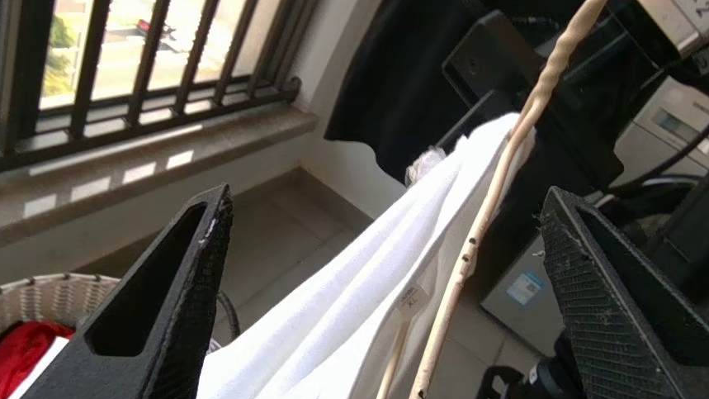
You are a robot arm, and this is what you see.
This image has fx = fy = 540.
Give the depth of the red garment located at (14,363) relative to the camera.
about 61.1 cm

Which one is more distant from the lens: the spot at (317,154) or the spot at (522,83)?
the spot at (317,154)

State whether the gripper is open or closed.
Open

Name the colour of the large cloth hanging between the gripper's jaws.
The cloth is white.

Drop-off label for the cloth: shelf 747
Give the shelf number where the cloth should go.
Shelf 747

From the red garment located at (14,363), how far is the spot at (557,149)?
about 63.8 cm

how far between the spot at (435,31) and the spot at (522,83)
about 62.4 cm

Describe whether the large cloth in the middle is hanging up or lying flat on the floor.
Hanging up

